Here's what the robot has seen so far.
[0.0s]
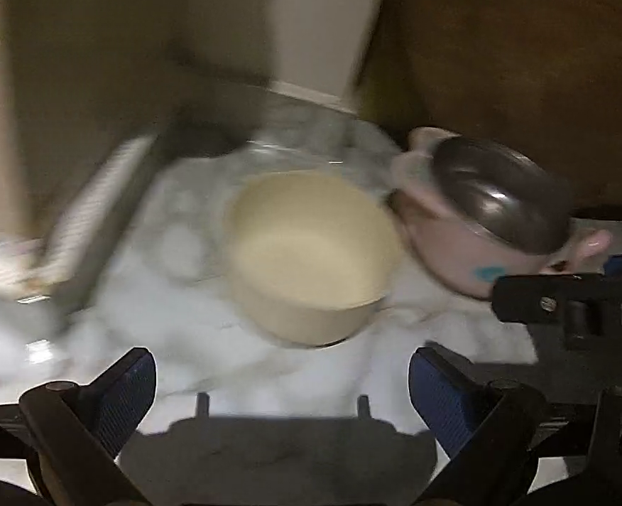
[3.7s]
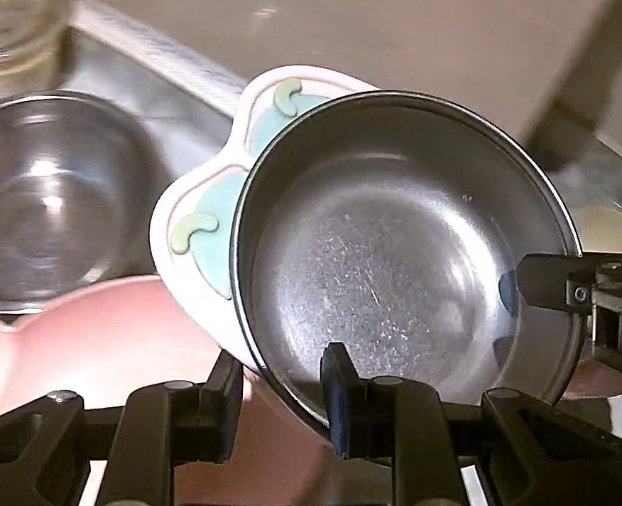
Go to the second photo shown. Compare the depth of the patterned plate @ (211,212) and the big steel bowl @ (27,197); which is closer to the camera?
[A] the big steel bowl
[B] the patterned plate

[B]

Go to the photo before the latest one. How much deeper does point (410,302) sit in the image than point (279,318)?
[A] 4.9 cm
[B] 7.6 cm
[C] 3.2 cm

[B]

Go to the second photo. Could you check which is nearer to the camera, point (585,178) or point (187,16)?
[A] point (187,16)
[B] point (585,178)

[A]

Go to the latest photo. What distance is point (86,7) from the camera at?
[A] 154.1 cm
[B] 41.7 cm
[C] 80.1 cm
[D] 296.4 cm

[B]

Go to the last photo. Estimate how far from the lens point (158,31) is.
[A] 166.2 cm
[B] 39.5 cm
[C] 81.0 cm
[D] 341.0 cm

[B]

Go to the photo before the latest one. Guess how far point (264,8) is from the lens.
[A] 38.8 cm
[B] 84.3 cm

[A]

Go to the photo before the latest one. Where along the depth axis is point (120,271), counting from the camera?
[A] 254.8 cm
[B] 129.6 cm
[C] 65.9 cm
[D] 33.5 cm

[D]

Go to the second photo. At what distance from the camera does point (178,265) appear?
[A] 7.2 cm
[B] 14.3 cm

[B]

